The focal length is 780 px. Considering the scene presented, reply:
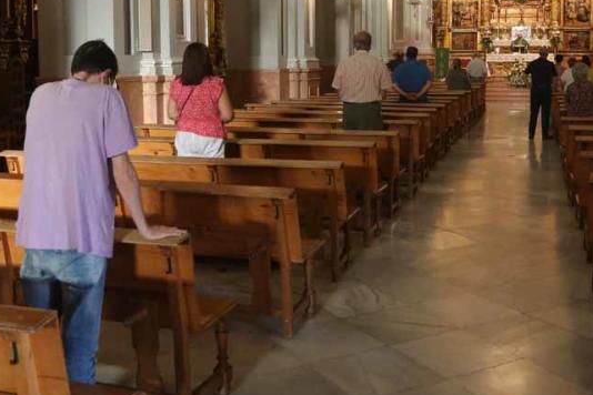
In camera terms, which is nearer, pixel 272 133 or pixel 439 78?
pixel 272 133

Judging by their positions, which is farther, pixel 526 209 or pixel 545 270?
pixel 526 209

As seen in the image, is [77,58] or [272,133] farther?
[272,133]

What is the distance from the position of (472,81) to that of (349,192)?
14.3m

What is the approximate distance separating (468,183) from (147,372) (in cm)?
670

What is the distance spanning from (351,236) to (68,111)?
3.95 m

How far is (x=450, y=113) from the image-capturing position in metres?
12.3

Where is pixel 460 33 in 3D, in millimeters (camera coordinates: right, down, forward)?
(6422, -6414, 30157)

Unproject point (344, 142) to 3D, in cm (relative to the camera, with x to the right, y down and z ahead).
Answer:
(39, -44, 627)

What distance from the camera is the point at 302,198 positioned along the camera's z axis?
5558mm

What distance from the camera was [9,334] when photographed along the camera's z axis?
6.89 feet

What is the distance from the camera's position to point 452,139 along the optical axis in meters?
13.5

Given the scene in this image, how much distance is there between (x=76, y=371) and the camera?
3001 mm

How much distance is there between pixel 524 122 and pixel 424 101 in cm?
700

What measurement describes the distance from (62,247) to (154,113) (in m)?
6.23

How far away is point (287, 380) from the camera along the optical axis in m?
3.81

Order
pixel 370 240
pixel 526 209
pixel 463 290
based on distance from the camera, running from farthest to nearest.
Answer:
pixel 526 209 → pixel 370 240 → pixel 463 290

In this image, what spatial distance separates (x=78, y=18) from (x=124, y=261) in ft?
18.2

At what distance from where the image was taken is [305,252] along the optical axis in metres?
4.56

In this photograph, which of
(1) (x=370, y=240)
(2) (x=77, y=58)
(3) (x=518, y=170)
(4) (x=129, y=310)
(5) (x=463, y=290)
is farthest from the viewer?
(3) (x=518, y=170)

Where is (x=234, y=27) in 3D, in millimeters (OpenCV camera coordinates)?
(-1085, -3006, 13654)

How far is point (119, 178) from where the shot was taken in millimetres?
2880

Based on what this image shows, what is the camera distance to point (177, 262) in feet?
10.7
